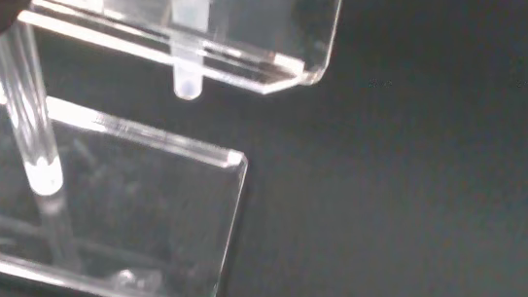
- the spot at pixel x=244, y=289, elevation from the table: 0.0 centimeters.
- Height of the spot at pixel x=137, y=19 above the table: 17.7 centimeters.
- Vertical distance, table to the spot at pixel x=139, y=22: 17.7 centimeters.
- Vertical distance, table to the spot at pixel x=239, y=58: 17.8 centimeters.
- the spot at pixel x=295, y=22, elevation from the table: 18.3 centimeters.
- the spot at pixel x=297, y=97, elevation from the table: 0.0 centimeters.
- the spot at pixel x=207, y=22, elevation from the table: 18.0 centimeters.
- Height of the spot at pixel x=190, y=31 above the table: 17.9 centimeters.
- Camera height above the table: 29.7 centimeters.
